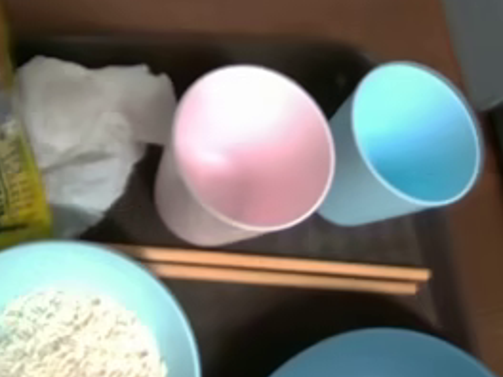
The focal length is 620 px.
Prompt: Suppose the light-blue cup near x=404, y=130 gets flicked horizontally so it crosses the whole picture before leaving. Does it go left or right?
1. right
2. left
Response: 2. left

Prompt: In the camera's image, would moving the white-pink cup near x=248, y=160 straight to the right head it toward the light-blue cup near x=404, y=130?
1. yes
2. no
Response: 1. yes

